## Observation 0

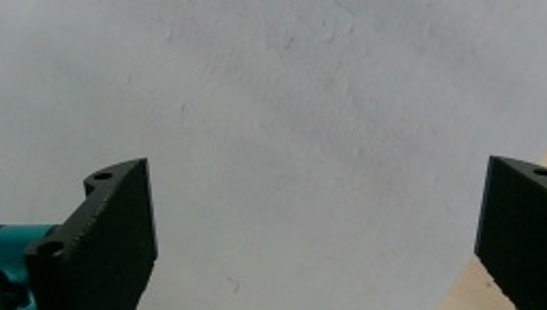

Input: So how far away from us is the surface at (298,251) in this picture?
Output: 24.4 centimetres
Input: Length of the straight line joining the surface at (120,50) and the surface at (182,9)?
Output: 3.6 centimetres
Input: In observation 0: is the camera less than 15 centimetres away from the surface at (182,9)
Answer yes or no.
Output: no
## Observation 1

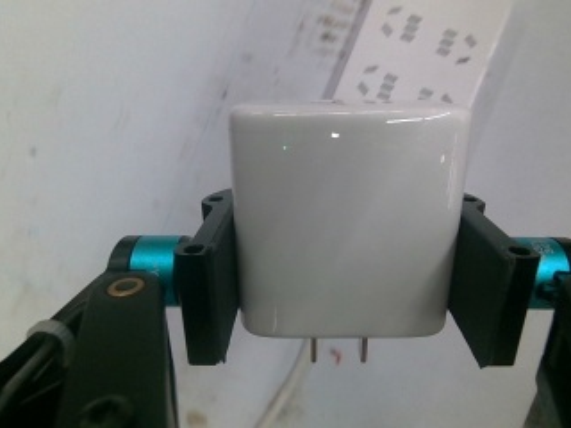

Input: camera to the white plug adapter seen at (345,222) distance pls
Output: 8.5 centimetres
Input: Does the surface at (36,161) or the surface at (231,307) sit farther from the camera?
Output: the surface at (36,161)
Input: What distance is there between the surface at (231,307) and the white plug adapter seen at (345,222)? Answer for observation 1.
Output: 3.3 centimetres
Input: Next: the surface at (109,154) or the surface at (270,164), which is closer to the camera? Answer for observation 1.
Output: the surface at (270,164)
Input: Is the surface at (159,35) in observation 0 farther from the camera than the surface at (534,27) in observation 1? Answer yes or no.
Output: no
